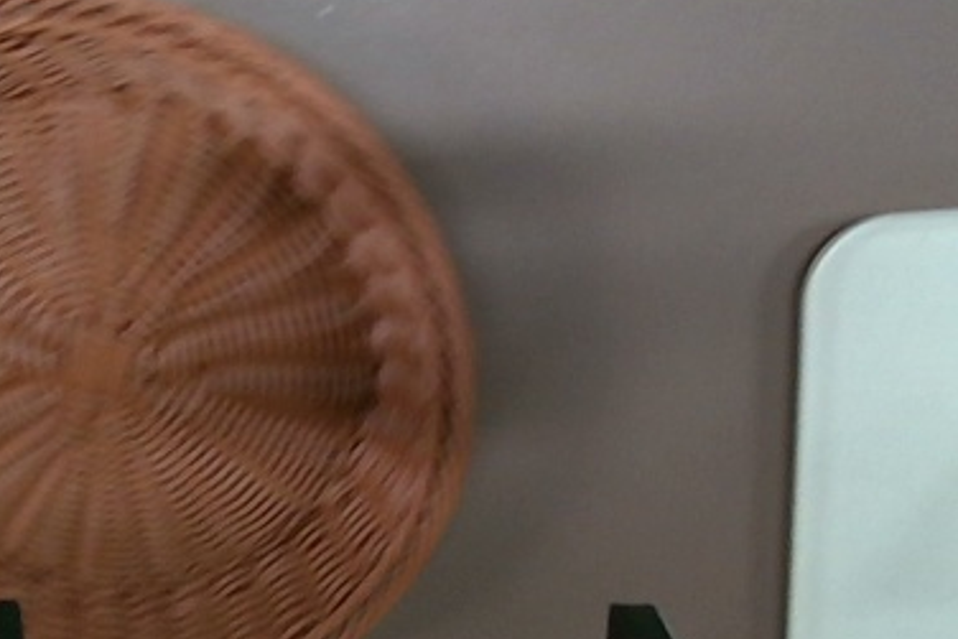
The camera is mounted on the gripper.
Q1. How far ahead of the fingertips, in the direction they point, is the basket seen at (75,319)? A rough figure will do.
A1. ~0.24 m

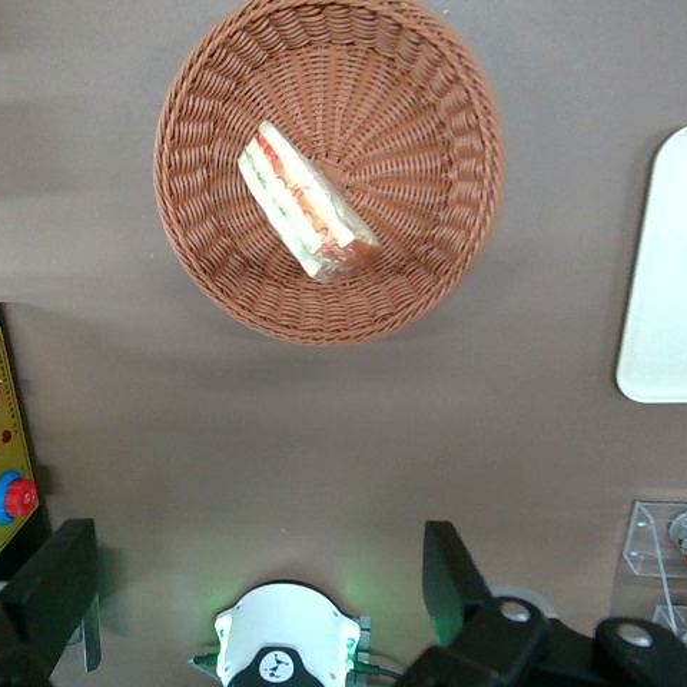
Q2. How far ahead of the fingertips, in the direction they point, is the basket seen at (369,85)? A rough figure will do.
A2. ~0.35 m

